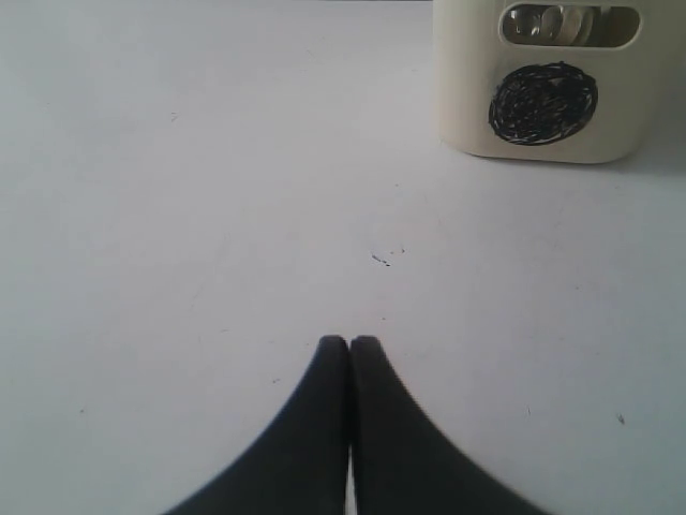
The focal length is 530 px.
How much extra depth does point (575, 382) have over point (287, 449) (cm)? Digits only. 19.3
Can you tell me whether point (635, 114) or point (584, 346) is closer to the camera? point (584, 346)
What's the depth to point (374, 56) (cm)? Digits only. 55.1
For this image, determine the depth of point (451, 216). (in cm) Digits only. 36.1
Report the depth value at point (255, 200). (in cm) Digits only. 38.1
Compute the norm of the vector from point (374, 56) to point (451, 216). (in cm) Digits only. 26.0
